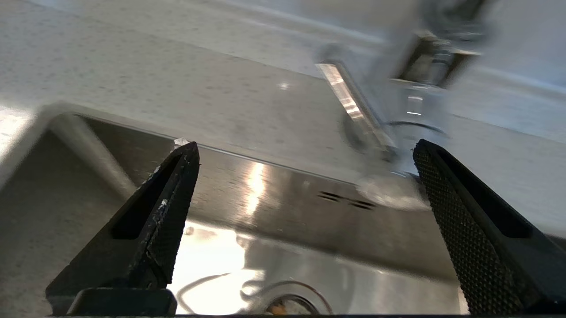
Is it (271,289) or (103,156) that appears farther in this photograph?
(271,289)

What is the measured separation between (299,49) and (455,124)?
0.179 metres

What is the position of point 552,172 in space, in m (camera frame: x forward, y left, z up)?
(0.306, -0.287, -0.011)

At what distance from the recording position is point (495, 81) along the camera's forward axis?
25.5cm

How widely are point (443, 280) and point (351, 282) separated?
0.141 meters

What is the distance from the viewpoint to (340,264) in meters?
0.433

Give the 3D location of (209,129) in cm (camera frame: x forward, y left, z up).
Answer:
(27.4, 7.0, 3.1)

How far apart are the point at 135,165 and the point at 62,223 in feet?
0.273

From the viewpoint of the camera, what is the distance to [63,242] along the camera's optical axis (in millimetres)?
278

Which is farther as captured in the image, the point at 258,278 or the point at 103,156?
the point at 258,278

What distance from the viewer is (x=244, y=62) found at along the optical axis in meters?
0.299

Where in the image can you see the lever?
[349,104]

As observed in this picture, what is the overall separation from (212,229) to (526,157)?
0.397 metres

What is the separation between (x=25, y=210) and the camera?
9.13 inches

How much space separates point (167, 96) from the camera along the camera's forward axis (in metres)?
0.281

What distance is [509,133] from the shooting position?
0.302m

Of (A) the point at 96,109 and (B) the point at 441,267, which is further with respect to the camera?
(B) the point at 441,267

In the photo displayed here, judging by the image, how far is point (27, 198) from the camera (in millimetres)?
231
